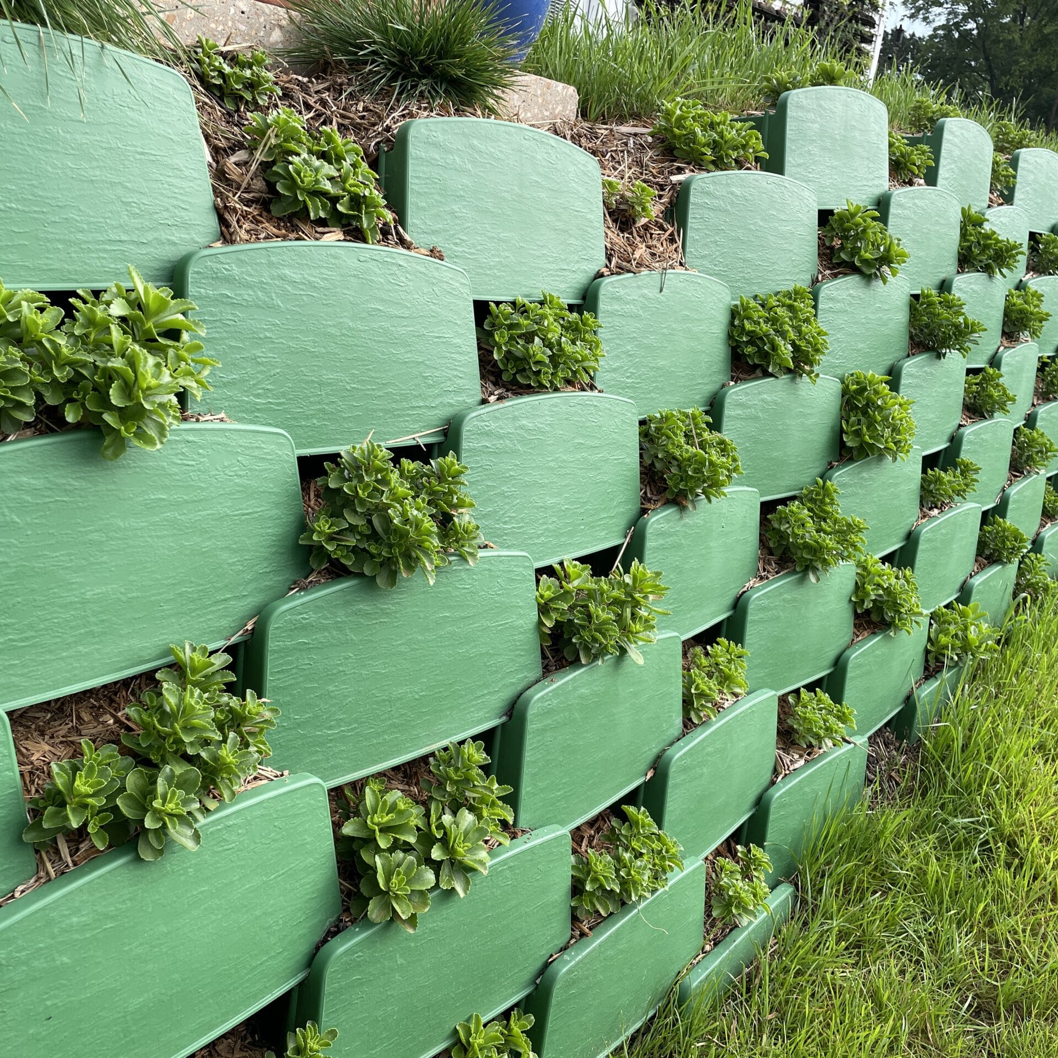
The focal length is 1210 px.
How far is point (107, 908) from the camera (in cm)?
98.1
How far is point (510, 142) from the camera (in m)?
1.340
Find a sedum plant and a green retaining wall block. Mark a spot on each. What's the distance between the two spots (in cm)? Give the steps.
Sedum plant: pixel (391, 515), depth ≈ 113.3 cm
Green retaining wall block: pixel (76, 555), depth ≈ 97.0 cm
Difference in the image plane ≈ 23.5 cm
Depth difference = 113.3 − 97.0 = 16.3 cm
Distance = √(difference in the image plane² + depth difference²) = √(23.5² + 16.3²) = 28.6 cm
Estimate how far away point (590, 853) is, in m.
1.448
